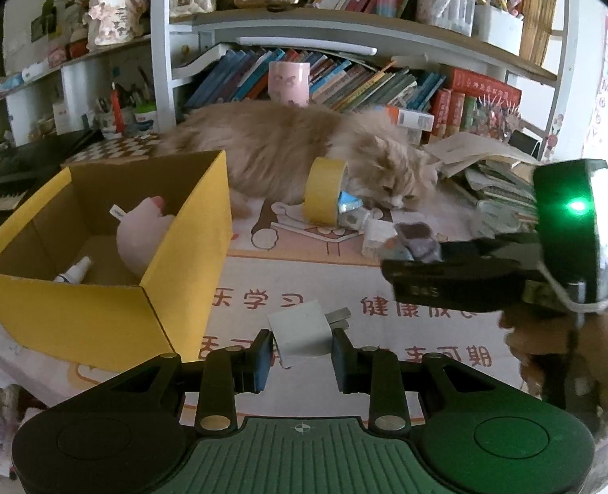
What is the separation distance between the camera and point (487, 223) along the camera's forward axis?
0.390m

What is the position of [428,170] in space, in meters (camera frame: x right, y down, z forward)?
(0.194, -0.120, 0.426)

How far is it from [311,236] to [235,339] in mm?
181

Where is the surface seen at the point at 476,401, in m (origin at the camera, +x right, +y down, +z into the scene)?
(0.044, 0.039, 0.059)

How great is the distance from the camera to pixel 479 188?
471 millimetres

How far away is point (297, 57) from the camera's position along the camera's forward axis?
589 mm

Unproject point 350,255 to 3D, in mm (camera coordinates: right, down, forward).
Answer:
(57, 10, 364)

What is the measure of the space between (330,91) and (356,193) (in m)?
0.340

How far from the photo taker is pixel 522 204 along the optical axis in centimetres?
44.9

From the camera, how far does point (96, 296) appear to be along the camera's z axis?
0.482 feet

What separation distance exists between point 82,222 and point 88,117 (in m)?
0.668

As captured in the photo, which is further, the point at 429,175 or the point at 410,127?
the point at 410,127

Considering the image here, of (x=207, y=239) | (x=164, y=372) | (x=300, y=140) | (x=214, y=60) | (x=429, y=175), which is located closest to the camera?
(x=164, y=372)

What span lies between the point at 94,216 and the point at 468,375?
45.0 centimetres

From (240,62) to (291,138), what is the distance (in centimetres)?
32.2

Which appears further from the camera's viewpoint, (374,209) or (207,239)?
(374,209)

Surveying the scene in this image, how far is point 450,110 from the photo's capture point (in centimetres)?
63.7

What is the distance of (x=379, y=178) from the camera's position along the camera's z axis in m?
0.426

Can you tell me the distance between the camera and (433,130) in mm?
642

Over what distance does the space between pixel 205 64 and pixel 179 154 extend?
0.423 metres

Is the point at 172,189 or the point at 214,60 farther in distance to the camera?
the point at 214,60

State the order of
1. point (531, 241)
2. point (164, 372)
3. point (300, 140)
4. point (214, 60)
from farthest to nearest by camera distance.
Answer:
point (214, 60) > point (300, 140) > point (531, 241) > point (164, 372)

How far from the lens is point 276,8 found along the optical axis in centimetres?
45.6
